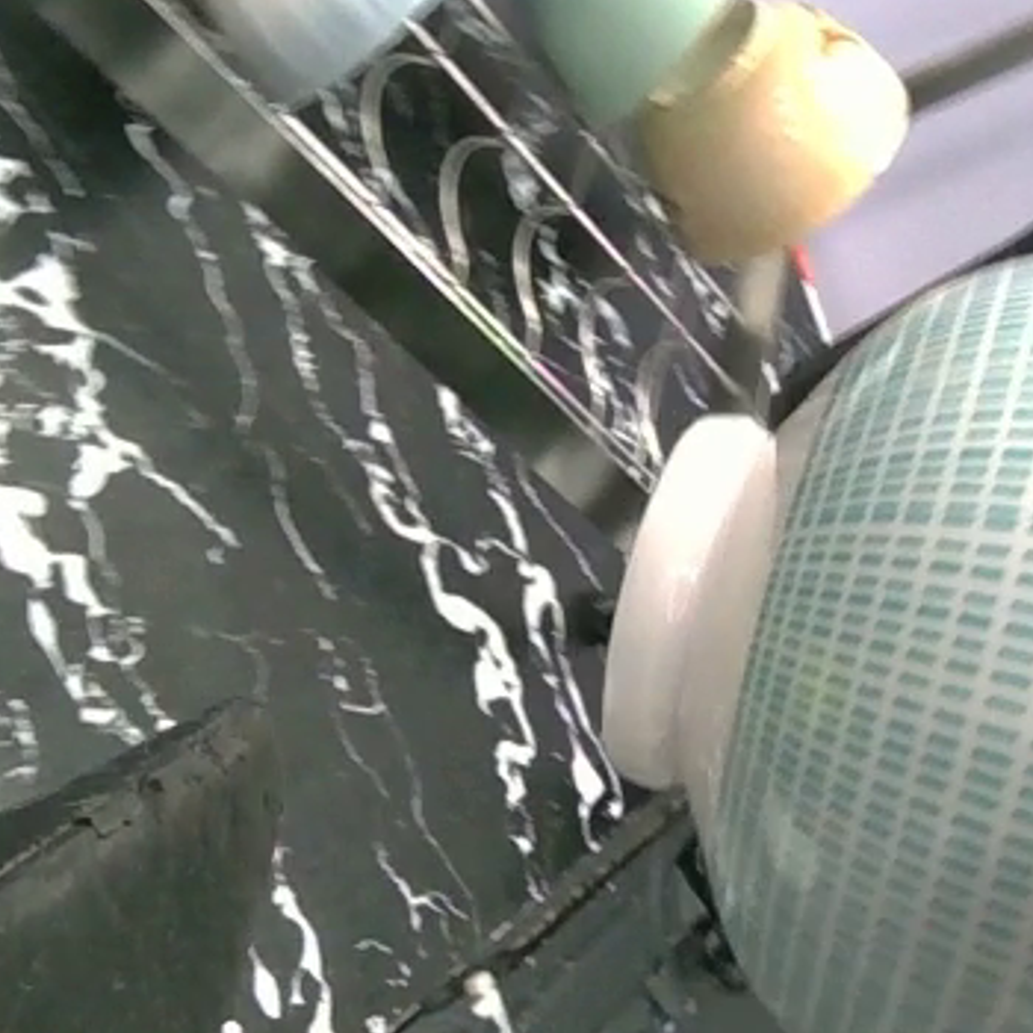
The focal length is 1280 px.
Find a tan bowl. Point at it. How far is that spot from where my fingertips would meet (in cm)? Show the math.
Where the fingertips would meet: at (653, 716), depth ~ 14.9 cm
Tan bowl: at (771, 137), depth ~ 50.0 cm
Ahead = object depth - fingertip depth = 50.0 - 14.9 = 35.1 cm
Right of the fingertips ~ 4.1 cm
Down from the fingertips ~ -18.5 cm
Straight-line distance = sqrt(ahead**2 + right**2 + down**2) = sqrt(35.1**2 + 4.1**2 + (-18.5)**2) = 39.9 cm
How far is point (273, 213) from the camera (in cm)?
36.0
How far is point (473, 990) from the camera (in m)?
0.427
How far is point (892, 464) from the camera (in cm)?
12.2
